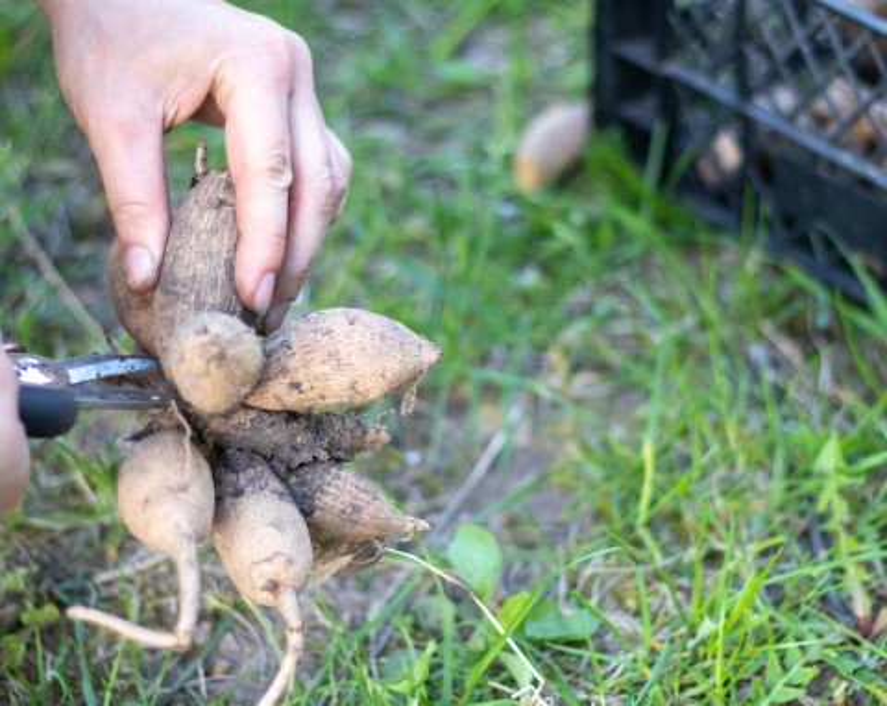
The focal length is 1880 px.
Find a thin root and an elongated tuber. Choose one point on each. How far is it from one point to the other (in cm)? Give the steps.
Thin root: pixel (130, 629), depth ≈ 69.7 cm
Elongated tuber: pixel (165, 525), depth ≈ 72.6 cm
Difference across the image ≈ 3.7 cm
Depth difference = 72.6 − 69.7 = 2.9 cm
Straight-line distance = √(difference across the image² + depth difference²) = √(3.7² + 2.9²) = 4.7 cm
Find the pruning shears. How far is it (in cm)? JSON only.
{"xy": [78, 389], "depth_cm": 73.5}
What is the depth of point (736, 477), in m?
0.931
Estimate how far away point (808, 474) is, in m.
0.927
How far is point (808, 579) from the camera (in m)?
0.873
